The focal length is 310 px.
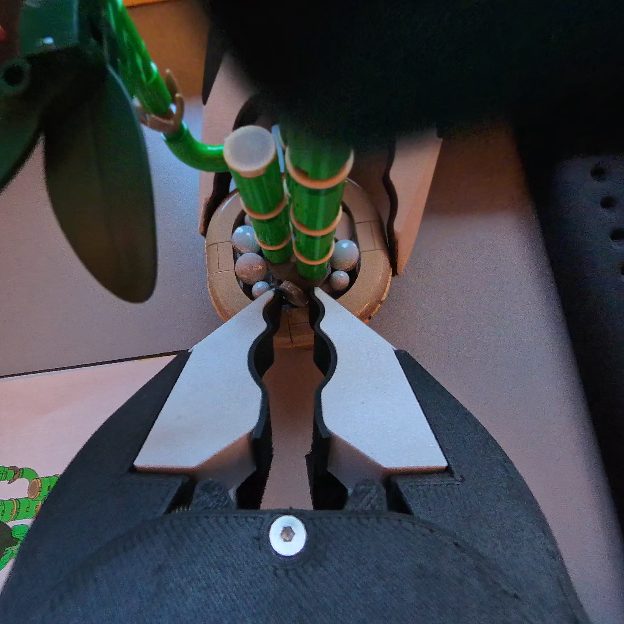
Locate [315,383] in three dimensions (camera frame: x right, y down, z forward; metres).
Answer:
(0.002, 0.046, 0.195)

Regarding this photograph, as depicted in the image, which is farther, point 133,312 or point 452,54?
point 133,312

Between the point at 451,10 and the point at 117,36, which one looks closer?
the point at 451,10

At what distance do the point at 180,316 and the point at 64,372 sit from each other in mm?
84

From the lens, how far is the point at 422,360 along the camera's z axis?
19.8cm

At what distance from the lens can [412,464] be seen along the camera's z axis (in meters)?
0.064

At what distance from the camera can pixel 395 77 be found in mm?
32

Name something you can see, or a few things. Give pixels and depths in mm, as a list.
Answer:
- flat tan cap (249, 146): 86 mm

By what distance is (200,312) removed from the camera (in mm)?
207

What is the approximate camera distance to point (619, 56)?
0.506ft

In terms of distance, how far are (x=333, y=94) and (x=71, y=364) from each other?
9.35 inches

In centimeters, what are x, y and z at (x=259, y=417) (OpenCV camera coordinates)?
(-1.3, 2.6, 7.4)

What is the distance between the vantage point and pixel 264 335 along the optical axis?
0.335 ft

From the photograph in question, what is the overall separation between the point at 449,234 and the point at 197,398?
7.93 inches

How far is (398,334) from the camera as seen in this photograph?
203 millimetres

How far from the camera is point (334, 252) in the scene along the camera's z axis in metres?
0.156

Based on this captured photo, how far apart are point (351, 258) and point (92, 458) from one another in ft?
0.415

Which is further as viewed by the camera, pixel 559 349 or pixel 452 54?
pixel 559 349
